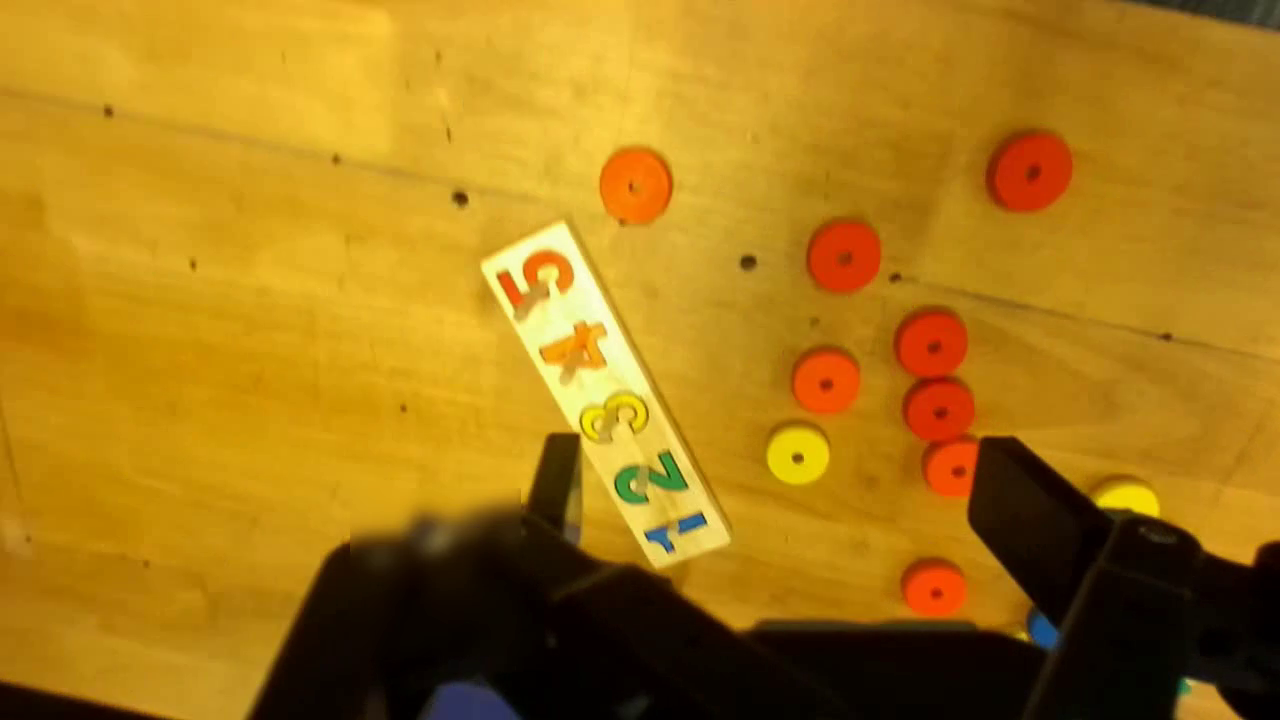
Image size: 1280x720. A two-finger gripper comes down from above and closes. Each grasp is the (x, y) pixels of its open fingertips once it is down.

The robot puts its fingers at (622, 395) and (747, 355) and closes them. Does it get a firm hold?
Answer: No

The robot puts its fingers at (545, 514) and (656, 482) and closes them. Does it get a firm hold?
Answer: No

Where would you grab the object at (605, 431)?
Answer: [[560, 428], [675, 381]]

